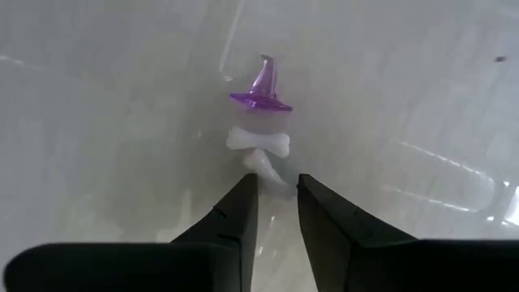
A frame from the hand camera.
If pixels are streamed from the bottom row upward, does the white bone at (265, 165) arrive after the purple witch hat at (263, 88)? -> no
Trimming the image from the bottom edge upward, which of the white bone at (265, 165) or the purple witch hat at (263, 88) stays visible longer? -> the purple witch hat
